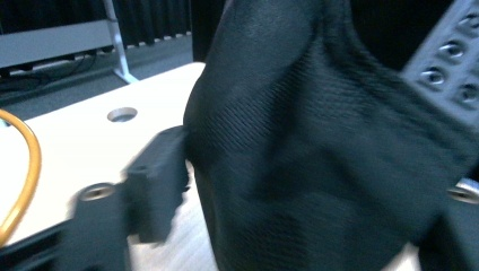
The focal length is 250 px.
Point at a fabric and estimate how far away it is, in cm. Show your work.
Position in the image: (328, 157)
Opposite edges: (188, 135), (472, 133)
Size in the image = sqrt((472 - 188)^2 + (135 - 133)^2) = 284 px
Actual size: about 8.4 cm
Distance from the camera = focal length * actual size / size in the image = 250 * 8.4 / 284 = 7.4 cm
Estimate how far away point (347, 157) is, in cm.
6.7
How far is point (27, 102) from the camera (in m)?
1.45
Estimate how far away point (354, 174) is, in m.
0.07
